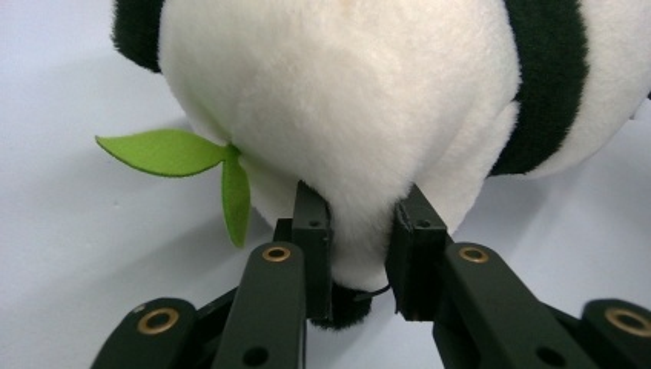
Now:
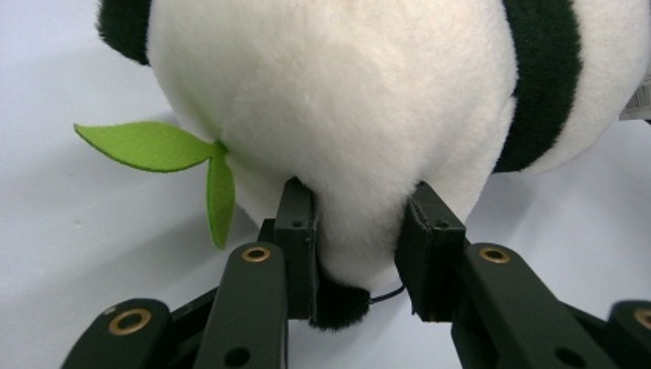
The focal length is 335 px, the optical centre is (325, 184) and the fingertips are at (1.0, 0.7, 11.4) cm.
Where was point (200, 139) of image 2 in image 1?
[213, 142]
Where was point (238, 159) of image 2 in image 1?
[250, 160]
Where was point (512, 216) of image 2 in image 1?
[521, 219]
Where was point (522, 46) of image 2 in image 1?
[525, 51]
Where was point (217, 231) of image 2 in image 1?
[234, 231]
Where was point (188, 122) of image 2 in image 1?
[201, 127]
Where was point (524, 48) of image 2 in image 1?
[527, 52]
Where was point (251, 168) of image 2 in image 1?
[263, 169]
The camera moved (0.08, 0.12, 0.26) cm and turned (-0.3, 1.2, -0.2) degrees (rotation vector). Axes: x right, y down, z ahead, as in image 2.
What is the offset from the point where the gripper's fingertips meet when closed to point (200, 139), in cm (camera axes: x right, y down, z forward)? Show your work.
Match in image 1: (213, 142)
Lens distortion: small
With the camera's turn undone = (213, 142) rotated by (0.3, -1.2, 0.2) degrees = (205, 139)
Shift in x = 205 - 200 = 5 px, too small to triangulate
Depth by eye ~ 10.6 cm
Right of the camera = (x - centre x) * depth / focal length = (200 - 325) * 10.6 / 335 = -4.0 cm
Down from the camera = (y - centre y) * depth / focal length = (139 - 184) * 10.6 / 335 = -1.4 cm
Offset = (right, down, depth) - fingertips = (-4.0, -1.4, 10.6) - (1.0, 0.7, 11.4) = (-5.0, -2.1, -0.8) cm
Would the fingertips close on that exact spot? no
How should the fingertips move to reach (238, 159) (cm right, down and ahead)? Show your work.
Match in image 1: (250, 160)
Lens distortion: small
With the camera's turn undone = (250, 160) rotated by (0.3, -1.2, 0.2) degrees = (243, 158)
Shift in x = 243 - 238 = 5 px, too small to triangulate
Depth by eye ~ 10.4 cm
Right of the camera = (x - centre x) * depth / focal length = (238 - 325) * 10.4 / 335 = -2.7 cm
Down from the camera = (y - centre y) * depth / focal length = (159 - 184) * 10.4 / 335 = -0.8 cm
Offset = (right, down, depth) - fingertips = (-2.7, -0.8, 10.4) - (1.0, 0.7, 11.4) = (-3.7, -1.5, -1.0) cm
Would the fingertips close on that exact spot? maybe
